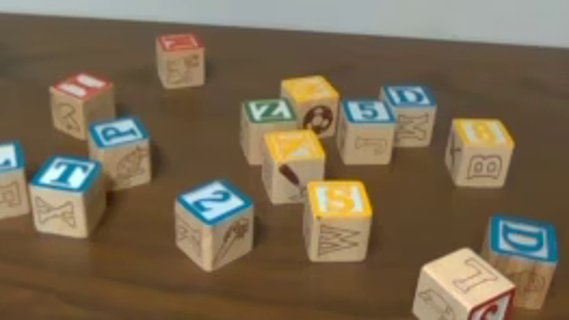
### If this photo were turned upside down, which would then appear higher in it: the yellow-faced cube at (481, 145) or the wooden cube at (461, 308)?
the wooden cube

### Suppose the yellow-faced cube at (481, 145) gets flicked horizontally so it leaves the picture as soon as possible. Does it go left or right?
right

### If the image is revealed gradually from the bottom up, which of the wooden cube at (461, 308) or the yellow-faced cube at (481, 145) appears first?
the wooden cube

